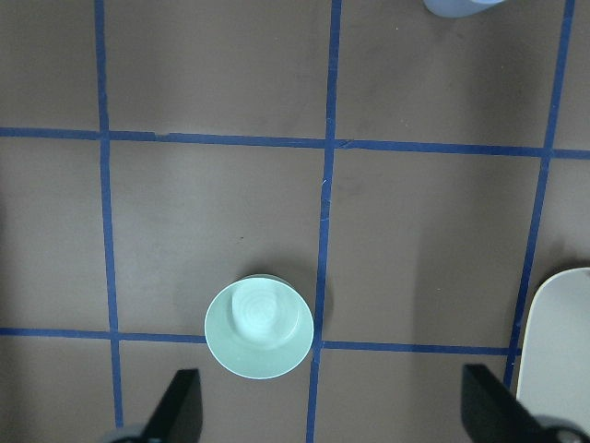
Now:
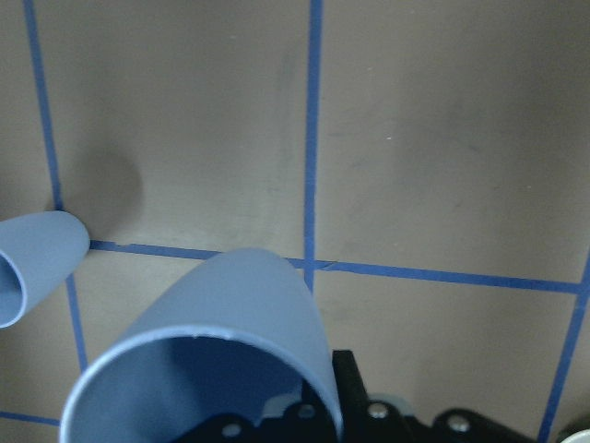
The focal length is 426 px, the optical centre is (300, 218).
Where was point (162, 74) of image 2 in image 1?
out of view
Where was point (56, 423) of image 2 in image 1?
[77, 334]
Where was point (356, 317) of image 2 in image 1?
[369, 190]
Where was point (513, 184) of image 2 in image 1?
[490, 65]
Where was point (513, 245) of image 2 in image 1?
[492, 117]
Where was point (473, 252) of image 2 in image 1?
[462, 125]
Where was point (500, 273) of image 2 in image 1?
[483, 143]
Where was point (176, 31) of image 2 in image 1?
out of view
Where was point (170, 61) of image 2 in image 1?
out of view
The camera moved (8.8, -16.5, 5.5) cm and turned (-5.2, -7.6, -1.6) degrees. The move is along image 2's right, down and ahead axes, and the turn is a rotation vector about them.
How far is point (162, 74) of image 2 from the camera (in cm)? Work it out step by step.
In image 1: out of view, so can't triangulate
Depth by eye ≈ 35.9 cm
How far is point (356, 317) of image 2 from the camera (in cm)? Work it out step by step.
In image 1: (369, 190)
Lens distortion: small
Without the rotation = (369, 190) rotated by (5.2, 7.6, 1.6) degrees = (431, 152)
Disparity in y = 152 − 317 = -165 px
Pixels from centre = 152 − 218 = -66 px
Depth = (focal length × move down − pixels from centre × move ahead) ÷ disparity = (426 × (-16.5) − (-66) × 5.5) ÷ (-165) = (-7029 − (-363)) ÷ (-165) = -6666 ÷ (-165) = 40.4 cm
